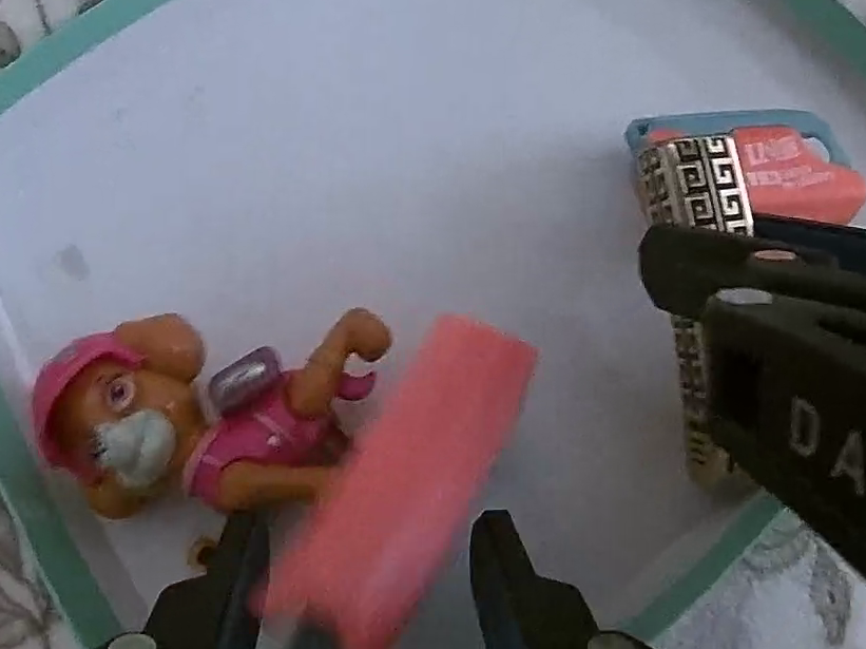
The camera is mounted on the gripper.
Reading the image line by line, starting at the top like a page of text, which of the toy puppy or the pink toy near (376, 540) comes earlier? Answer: the toy puppy
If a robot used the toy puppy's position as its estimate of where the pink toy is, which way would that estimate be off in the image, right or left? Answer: left
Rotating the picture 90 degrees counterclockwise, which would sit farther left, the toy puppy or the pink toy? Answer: the toy puppy
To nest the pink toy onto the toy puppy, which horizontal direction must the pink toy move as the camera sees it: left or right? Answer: left
